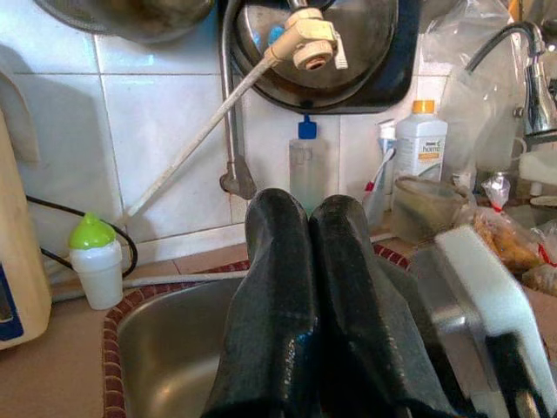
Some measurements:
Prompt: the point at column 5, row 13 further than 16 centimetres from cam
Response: Yes

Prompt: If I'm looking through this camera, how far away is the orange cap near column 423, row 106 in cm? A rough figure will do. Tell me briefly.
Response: 68 centimetres from the camera.

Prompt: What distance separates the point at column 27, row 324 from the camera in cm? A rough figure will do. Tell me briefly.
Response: 33 centimetres.

